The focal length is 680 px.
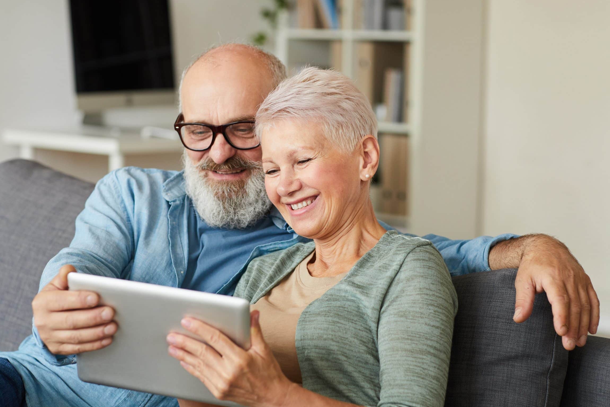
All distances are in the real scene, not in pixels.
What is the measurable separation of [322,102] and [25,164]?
1210 mm

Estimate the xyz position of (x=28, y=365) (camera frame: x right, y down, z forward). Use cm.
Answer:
(-59, 35, 146)

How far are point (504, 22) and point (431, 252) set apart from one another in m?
2.19

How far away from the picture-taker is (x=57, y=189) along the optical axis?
1.90m

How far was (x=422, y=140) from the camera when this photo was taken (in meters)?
3.11

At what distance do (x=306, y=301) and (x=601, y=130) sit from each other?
6.65 feet

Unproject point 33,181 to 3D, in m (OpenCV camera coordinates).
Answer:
(-0.78, -0.06, 1.97)

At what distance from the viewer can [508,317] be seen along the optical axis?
45.8 inches

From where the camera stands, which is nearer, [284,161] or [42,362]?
[284,161]

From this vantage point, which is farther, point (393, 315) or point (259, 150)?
point (259, 150)

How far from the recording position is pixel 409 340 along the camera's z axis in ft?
3.35

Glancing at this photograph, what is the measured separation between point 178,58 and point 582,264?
2.54 m

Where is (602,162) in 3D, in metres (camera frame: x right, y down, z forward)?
(1.22, -0.17, 2.80)

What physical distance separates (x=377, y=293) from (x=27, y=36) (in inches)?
115

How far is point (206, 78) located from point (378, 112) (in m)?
2.10

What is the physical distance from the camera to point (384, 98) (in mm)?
3572

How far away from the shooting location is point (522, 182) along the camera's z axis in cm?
305

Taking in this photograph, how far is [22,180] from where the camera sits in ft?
6.50

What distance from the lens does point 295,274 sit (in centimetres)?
135

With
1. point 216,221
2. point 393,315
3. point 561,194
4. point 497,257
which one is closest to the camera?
point 393,315

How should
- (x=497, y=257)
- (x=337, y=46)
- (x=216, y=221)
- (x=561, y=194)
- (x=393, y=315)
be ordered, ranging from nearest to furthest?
1. (x=393, y=315)
2. (x=497, y=257)
3. (x=216, y=221)
4. (x=561, y=194)
5. (x=337, y=46)

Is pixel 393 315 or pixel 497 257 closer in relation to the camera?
pixel 393 315

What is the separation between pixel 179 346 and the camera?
98 cm
